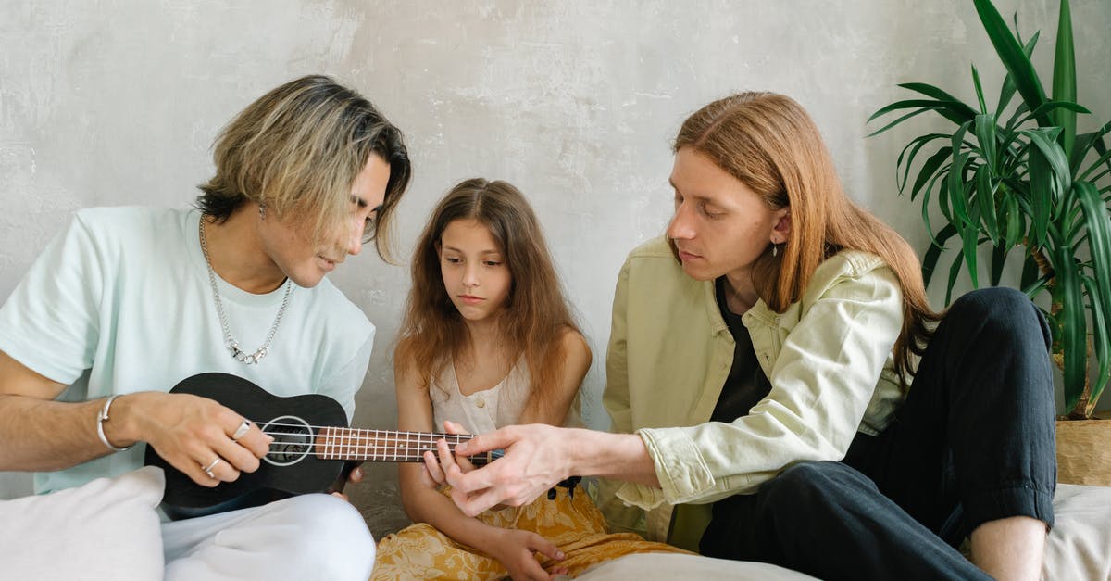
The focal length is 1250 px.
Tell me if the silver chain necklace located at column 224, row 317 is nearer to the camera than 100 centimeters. No.
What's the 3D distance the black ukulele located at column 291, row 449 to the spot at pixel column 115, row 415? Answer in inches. 9.3 inches.
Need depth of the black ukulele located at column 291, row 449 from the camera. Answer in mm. 1701 millimeters.
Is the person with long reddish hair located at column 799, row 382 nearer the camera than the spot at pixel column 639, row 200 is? Yes.
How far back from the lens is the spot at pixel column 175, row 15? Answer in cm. 216.1 centimeters.
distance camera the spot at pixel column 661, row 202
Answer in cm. 242.7 centimeters.
